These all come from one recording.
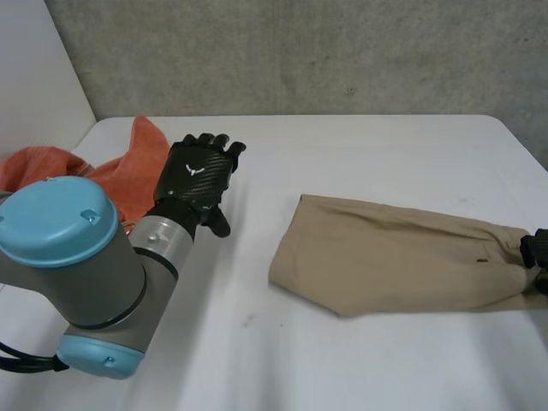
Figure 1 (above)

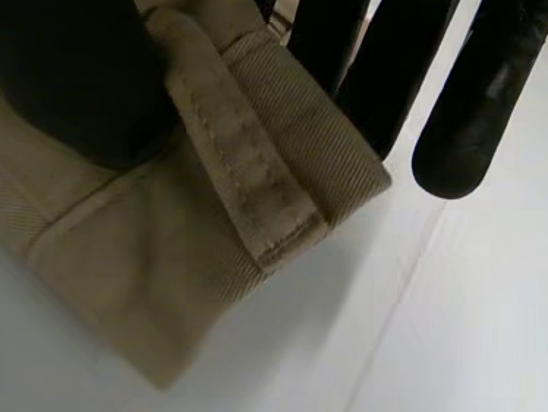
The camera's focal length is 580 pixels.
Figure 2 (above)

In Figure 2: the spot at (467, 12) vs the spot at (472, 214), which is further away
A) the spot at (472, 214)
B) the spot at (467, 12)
B
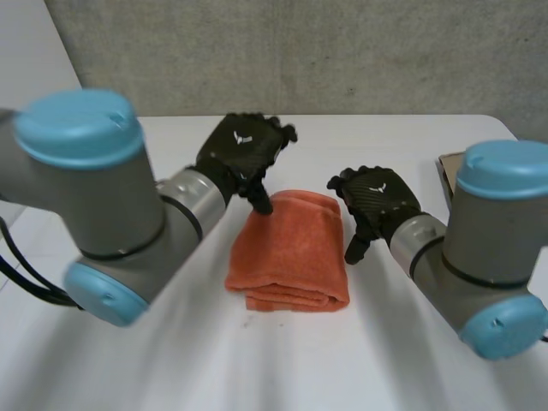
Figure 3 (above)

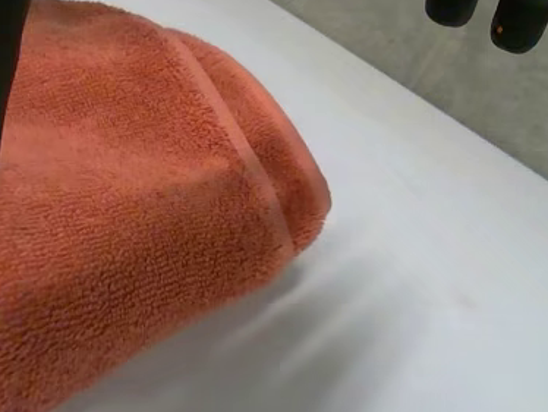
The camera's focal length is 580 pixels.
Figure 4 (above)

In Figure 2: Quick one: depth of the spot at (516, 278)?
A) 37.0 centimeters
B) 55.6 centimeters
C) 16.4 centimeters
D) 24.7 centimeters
D
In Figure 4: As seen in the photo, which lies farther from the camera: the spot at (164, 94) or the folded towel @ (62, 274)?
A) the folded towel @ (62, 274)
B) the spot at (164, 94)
B
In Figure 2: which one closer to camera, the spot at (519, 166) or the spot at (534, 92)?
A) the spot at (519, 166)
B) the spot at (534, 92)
A
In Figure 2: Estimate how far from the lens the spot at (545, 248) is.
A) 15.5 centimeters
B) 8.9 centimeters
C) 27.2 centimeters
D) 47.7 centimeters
C
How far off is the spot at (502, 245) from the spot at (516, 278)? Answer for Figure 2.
1.5 centimeters
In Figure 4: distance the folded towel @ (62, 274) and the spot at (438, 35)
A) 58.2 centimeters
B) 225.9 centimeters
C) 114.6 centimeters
A
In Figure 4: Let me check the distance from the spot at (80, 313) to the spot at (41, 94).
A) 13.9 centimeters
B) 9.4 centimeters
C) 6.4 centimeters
B
